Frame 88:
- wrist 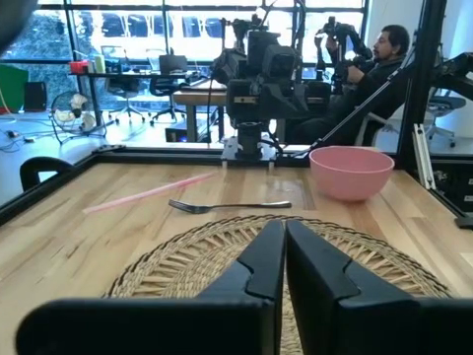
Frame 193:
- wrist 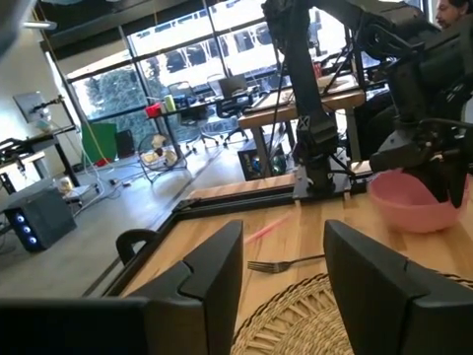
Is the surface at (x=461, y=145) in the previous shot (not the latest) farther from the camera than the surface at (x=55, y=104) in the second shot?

No

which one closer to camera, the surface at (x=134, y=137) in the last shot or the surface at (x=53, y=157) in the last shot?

The surface at (x=53, y=157) in the last shot

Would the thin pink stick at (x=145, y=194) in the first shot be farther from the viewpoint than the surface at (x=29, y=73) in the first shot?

No

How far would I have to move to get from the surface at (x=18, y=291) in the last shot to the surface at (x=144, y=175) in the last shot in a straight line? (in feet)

6.8 ft

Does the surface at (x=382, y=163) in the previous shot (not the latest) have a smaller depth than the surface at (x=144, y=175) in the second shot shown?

Yes

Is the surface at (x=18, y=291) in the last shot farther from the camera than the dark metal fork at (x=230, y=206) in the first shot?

Yes

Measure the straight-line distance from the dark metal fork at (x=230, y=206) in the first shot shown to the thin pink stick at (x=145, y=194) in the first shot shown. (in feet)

0.6 ft

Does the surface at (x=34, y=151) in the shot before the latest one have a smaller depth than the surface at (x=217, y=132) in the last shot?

Yes

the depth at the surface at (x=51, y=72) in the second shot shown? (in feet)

14.2 ft

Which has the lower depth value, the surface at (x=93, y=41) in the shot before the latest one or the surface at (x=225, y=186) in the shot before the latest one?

The surface at (x=225, y=186) in the shot before the latest one

